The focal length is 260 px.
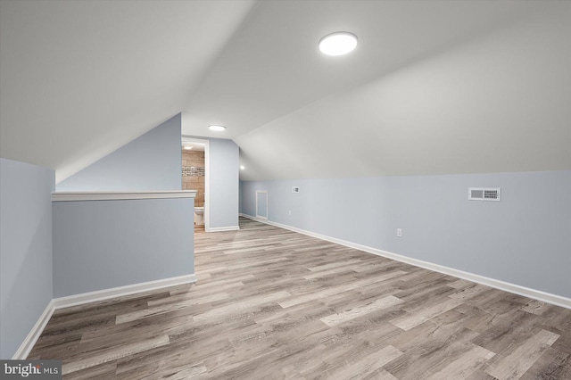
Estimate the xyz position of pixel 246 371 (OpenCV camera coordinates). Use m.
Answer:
(-0.23, 1.09, 1.56)

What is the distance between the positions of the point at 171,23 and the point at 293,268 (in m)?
2.93

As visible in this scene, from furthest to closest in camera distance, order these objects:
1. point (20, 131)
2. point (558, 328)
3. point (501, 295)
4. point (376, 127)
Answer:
point (376, 127) → point (501, 295) → point (558, 328) → point (20, 131)

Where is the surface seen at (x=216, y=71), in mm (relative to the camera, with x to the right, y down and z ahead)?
(-690, -1179, 2586)

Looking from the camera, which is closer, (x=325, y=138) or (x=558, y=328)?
(x=558, y=328)

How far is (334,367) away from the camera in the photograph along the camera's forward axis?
5.21ft

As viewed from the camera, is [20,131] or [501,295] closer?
[20,131]

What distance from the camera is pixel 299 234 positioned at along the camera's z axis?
5918 mm

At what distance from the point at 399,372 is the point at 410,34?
227 cm

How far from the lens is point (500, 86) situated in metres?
2.12

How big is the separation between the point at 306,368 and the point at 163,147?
361 cm

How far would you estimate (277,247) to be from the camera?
466 centimetres

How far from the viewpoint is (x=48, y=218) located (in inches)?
89.0

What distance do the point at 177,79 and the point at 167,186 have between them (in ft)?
7.06

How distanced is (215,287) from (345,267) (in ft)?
5.67

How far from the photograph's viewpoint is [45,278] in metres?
2.18

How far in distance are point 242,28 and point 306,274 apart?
267cm

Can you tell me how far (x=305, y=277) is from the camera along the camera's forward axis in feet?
10.2

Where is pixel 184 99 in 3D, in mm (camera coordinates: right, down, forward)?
(-1277, -1142, 3270)

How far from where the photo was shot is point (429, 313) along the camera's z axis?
2.24 m

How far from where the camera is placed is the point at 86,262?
2.48 meters

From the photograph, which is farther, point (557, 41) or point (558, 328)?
point (558, 328)

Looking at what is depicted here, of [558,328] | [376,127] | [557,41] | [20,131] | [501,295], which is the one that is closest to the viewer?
[20,131]
